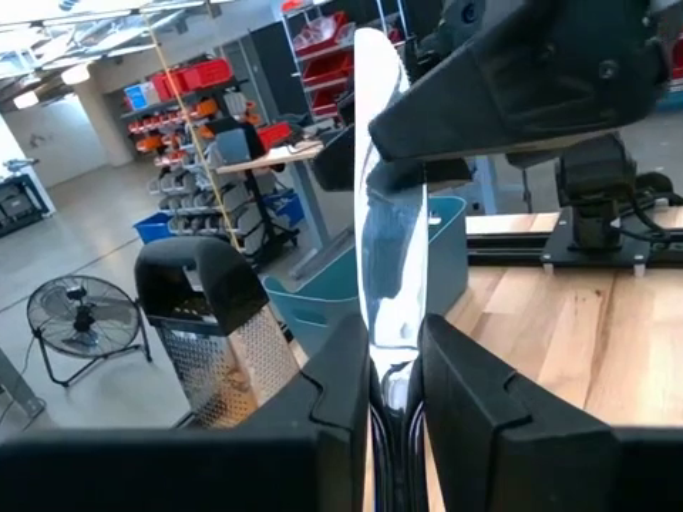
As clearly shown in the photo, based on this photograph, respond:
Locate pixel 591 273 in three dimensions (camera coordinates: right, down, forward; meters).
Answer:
(0.327, 0.023, 0.591)

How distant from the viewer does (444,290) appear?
584mm

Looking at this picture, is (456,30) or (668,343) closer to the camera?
(456,30)

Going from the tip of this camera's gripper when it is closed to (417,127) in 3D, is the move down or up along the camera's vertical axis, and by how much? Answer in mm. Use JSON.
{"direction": "up", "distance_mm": 54}

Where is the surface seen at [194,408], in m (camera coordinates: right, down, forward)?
(-0.150, 0.157, 0.472)

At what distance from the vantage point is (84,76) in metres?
5.008

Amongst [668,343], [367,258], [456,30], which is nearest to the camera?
[367,258]

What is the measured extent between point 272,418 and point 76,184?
614.9 centimetres

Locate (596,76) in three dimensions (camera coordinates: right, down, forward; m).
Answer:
(0.072, -0.051, 0.128)

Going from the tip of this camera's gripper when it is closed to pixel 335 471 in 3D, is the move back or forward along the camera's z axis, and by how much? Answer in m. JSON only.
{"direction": "back", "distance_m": 0.064}

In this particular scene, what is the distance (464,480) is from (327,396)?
0.026 meters

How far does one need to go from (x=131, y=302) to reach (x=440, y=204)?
237.5 centimetres

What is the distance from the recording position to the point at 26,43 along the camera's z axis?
4739mm

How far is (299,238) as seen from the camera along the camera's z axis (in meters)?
3.693

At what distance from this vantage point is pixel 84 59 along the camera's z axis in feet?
16.284

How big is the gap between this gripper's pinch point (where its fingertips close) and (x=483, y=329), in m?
0.481

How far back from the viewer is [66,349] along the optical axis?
2577 mm

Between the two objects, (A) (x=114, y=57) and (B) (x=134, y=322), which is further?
(A) (x=114, y=57)

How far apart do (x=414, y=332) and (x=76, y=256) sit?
15.202ft

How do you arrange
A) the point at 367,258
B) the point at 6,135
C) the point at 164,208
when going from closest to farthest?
the point at 367,258
the point at 164,208
the point at 6,135

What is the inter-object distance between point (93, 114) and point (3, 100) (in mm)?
798

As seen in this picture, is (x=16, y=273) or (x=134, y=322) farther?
(x=16, y=273)

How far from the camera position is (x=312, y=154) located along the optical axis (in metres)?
2.472

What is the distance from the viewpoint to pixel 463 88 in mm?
123

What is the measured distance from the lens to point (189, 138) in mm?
3084

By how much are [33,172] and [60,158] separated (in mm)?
306

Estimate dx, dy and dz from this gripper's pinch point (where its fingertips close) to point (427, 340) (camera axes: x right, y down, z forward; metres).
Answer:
(0.005, -0.003, -0.017)
